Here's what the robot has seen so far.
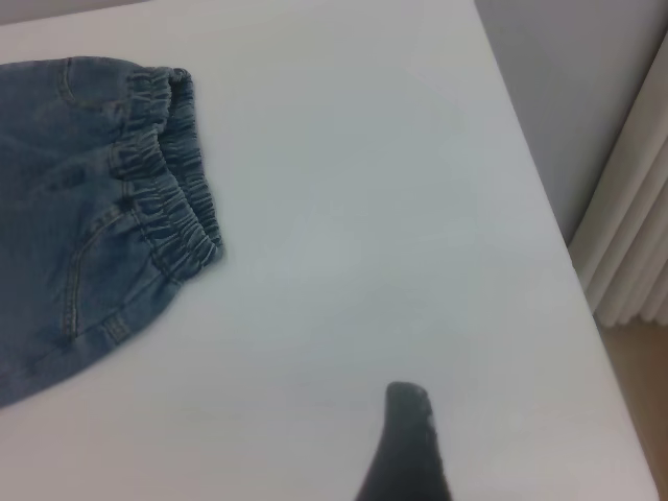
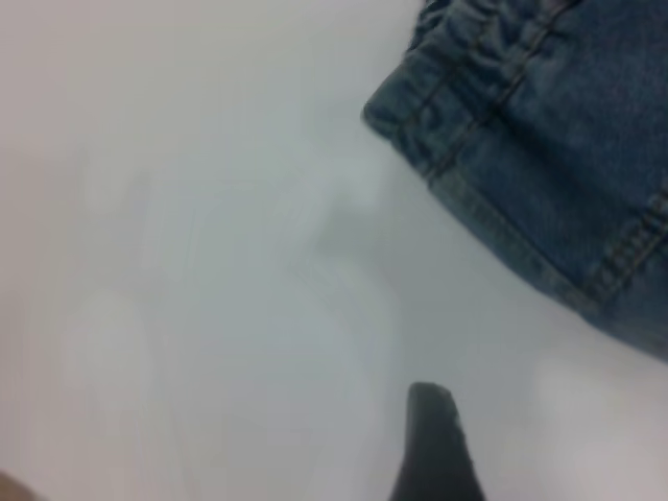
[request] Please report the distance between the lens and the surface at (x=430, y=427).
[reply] 0.104 metres
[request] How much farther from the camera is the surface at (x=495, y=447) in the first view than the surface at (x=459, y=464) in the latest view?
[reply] 0.305 metres
